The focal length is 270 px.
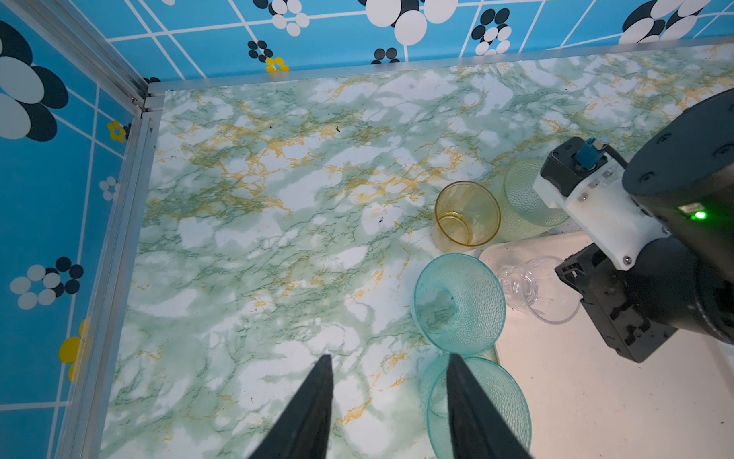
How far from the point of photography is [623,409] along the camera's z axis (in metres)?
0.29

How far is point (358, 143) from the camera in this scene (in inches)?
16.30

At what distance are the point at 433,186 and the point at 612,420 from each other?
0.33 metres

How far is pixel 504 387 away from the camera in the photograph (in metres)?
0.21

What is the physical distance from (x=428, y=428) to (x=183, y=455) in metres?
0.27

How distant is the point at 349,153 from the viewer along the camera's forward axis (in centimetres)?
40.9

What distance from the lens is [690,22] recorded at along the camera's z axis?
454mm

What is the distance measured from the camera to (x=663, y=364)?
0.997 feet

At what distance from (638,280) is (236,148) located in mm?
477

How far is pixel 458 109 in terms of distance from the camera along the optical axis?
1.395ft

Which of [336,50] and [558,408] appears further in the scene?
[336,50]

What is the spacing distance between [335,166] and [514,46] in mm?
412

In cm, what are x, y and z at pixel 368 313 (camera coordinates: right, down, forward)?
(0.4, 9.6, 34.1)

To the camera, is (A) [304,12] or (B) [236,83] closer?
(A) [304,12]

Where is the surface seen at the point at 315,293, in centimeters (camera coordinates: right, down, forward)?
(-6.2, 7.4, 35.1)

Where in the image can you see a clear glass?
[529,285]

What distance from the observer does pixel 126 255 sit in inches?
15.04

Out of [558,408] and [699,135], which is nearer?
[699,135]
